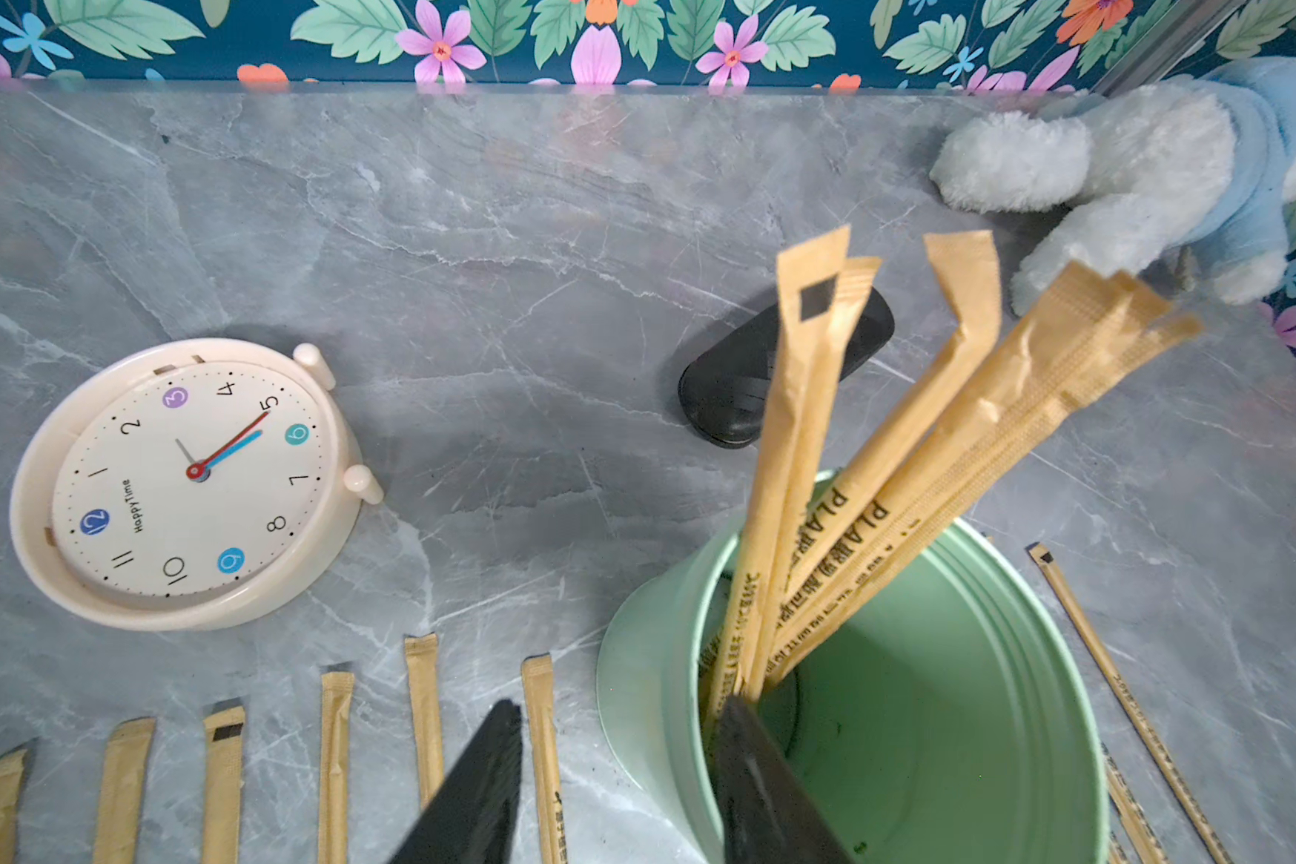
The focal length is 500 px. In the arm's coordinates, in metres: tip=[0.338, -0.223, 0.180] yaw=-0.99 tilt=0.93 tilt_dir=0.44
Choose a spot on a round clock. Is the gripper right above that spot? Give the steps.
Round clock: pixel (187, 475)
Where the gripper would land: (567, 705)
Gap right in the image ~ -0.176 m
Gap up in the image ~ 0.087 m
Image right, in the arm's axes = (cos(yaw), sin(yaw)) = (cos(-0.99), sin(-0.99)) = (0.549, -0.836)
Image up, in the arm's axes = (-sin(yaw), cos(yaw)) = (0.836, 0.549)
Move = gap right * image right + gap up * image up = -0.176 * (0.549, -0.836) + 0.087 * (0.836, 0.549) = (-0.024, 0.195) m
New position = tip + move = (0.338, -0.223) + (-0.024, 0.195) = (0.314, -0.028) m
Length of the move = sqrt((-0.024)**2 + 0.195**2) = 0.196 m
Lined up (within 0.02 m)? 0.196 >= 0.02, so no
